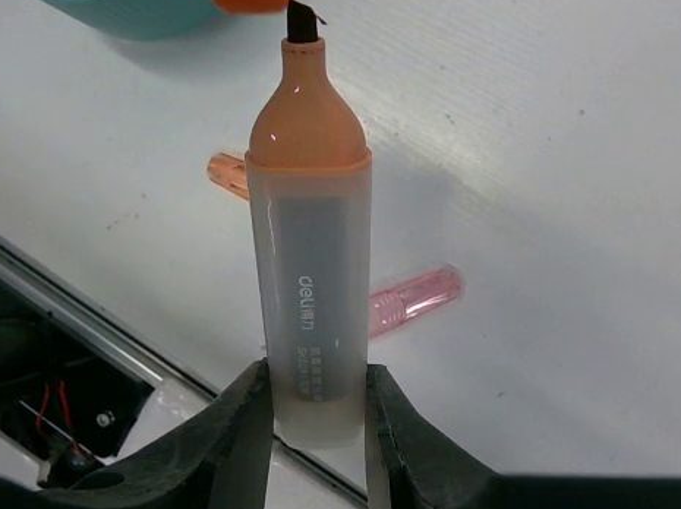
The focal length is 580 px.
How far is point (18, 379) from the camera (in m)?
0.397
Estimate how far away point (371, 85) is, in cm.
36.6
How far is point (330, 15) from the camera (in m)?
0.366
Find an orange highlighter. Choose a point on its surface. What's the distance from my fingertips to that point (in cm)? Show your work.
Where the fingertips would meet: at (318, 378), depth: about 14.9 cm
Orange highlighter: at (309, 154), depth: about 10.0 cm
Forward = object depth - fingertip depth = 10.0 - 14.9 = -4.9 cm
Right of the fingertips: about 0.0 cm
Down from the fingertips: about -4.5 cm
Straight-line distance = sqrt(forward^2 + right^2 + down^2) = sqrt((-4.9)^2 + 0.0^2 + (-4.5)^2) = 6.7 cm
